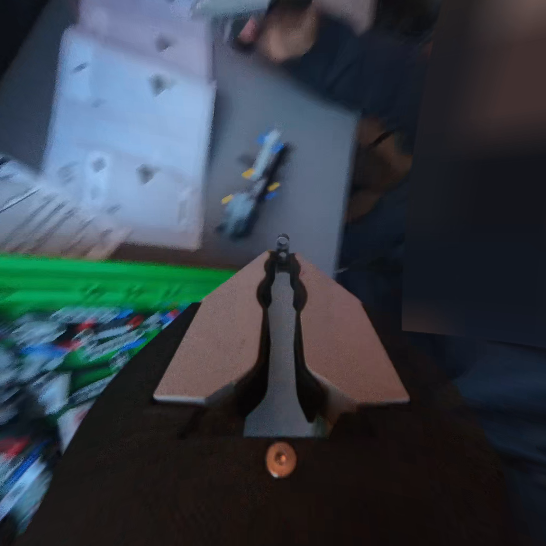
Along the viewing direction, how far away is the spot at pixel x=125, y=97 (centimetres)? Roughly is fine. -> 26 cm
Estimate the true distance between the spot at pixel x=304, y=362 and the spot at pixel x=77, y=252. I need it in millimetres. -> 239 mm
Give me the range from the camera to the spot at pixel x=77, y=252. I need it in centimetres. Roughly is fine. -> 23 cm
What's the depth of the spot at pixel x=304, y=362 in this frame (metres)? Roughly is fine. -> 0.07 m
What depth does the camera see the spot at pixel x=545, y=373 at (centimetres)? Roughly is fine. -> 22 cm
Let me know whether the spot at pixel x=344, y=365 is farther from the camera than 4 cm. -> yes
